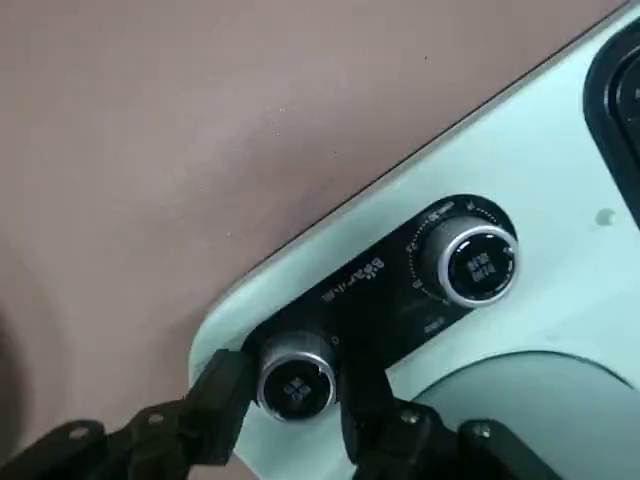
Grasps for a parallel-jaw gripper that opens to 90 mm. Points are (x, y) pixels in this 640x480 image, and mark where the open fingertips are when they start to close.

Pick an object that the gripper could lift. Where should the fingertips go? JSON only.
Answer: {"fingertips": [[421, 316], [498, 197]]}

